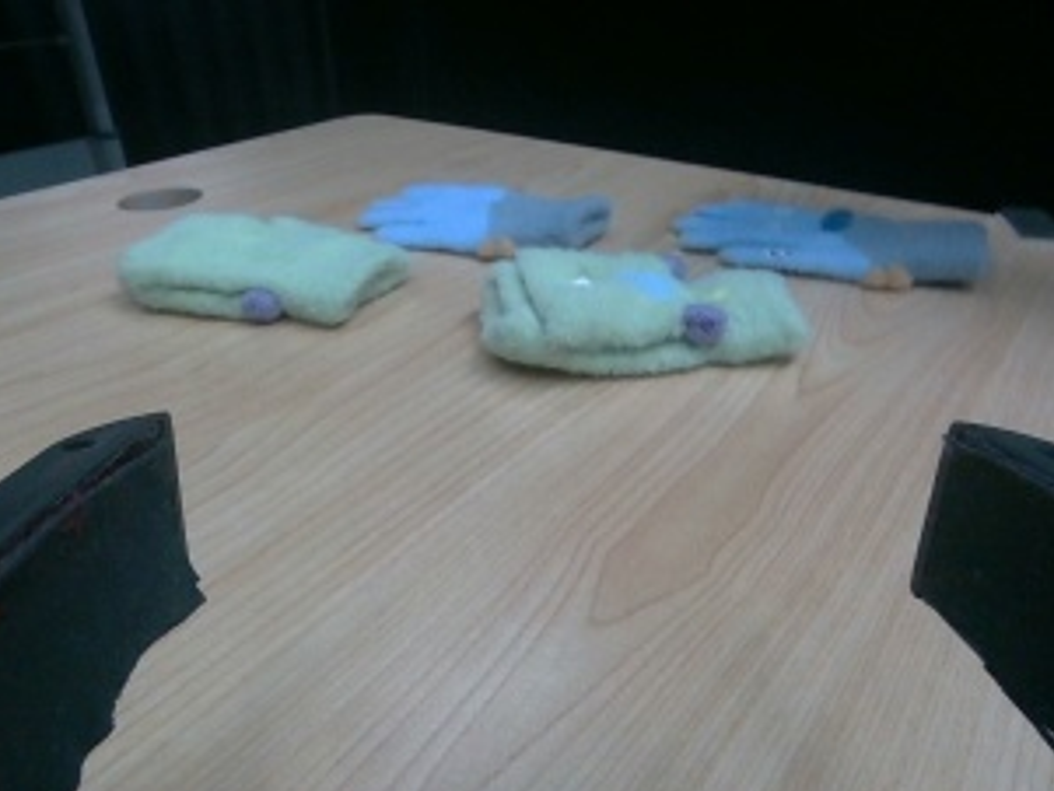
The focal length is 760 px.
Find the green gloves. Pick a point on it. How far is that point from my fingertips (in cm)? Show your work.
Where the fingertips would meet: pixel (544, 471), depth ≈ 11.4 cm
Green gloves: pixel (642, 309), depth ≈ 26.2 cm
Ahead = object depth - fingertip depth = 26.2 - 11.4 = 14.8 cm
Right of the fingertips ≈ 4.6 cm
Down from the fingertips ≈ -4.6 cm
Total distance = sqrt(ahead^2 + right^2 + down^2) = sqrt(14.8^2 + 4.6^2 + (-4.6)^2) = 16.2 cm
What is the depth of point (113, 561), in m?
0.076
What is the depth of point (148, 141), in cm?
185.0
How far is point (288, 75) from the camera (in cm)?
196.7
